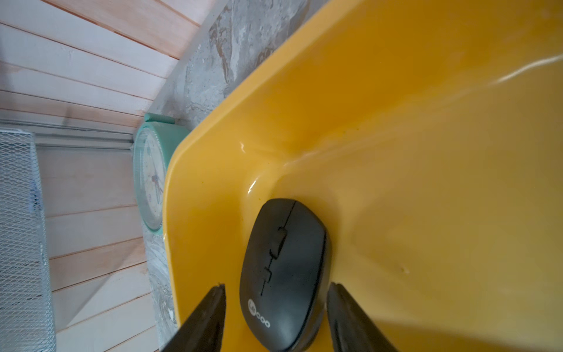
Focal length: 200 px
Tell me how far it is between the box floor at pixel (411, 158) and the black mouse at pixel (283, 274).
Roughly 8.4 cm in a straight line.

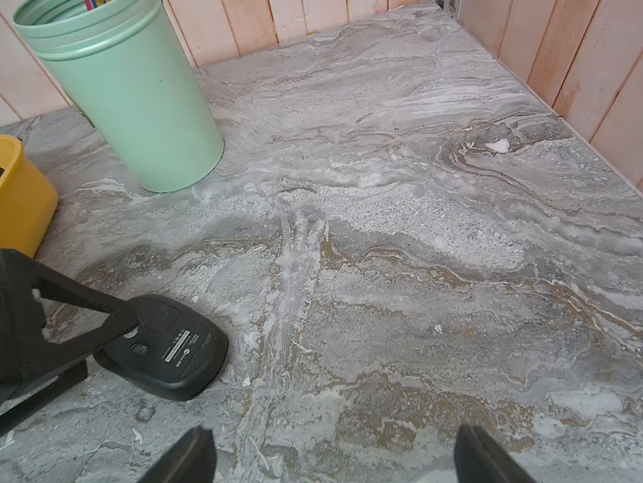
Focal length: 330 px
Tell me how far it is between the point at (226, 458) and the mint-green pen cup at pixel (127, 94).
Roughly 28.4 cm in a straight line.

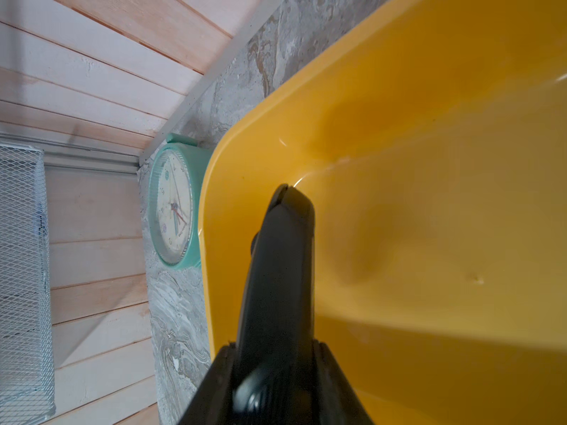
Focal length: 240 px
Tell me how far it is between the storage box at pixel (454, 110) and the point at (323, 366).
Roughly 10.9 cm in a straight line.

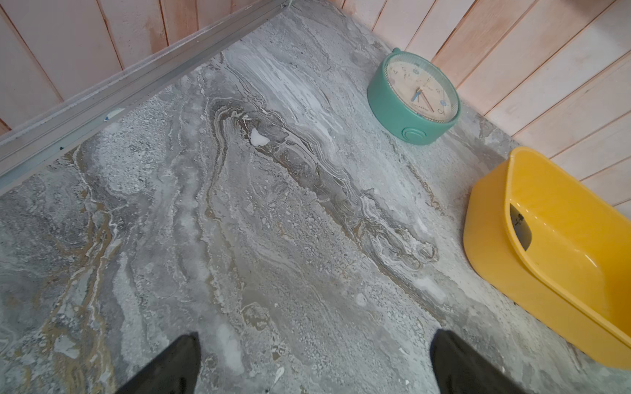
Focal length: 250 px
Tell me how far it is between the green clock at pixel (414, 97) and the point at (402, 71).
Roughly 4.7 cm in a straight line.

